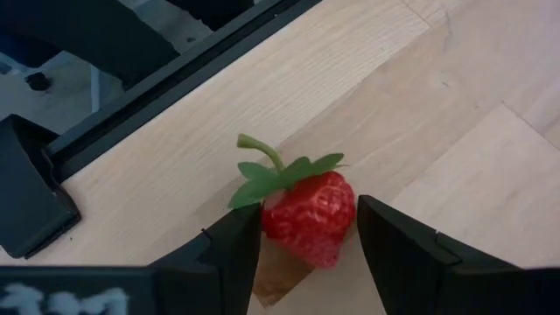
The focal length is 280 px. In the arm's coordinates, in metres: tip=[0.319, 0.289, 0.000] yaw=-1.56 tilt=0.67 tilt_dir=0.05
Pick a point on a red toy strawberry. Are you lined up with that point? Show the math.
Red toy strawberry: at (310, 208)
Going straight down, the gripper lands at: (308, 207)
Offset right in the picture ≈ -0.001 m
Offset up in the picture ≈ -0.004 m
Picture right, in the arm's axes = (cos(yaw), sin(yaw)) = (cos(-1.56), sin(-1.56)) = (0.011, -1.000)
Picture up, in the arm's axes = (-sin(yaw), cos(yaw)) = (1.000, 0.011)
Move = offset right * picture right + offset up * picture up = -0.001 * (0.011, -1.000) + (-0.004) * (1.000, 0.011) = (-0.004, 0.001) m
Target = tip + move = (0.319, 0.289) + (-0.004, 0.001) = (0.315, 0.290) m
Length of the move = sqrt((-0.004)^2 + 0.001^2) = 0.004 m
Lined up (within 0.02 m)? 0.004 < 0.02, so yes
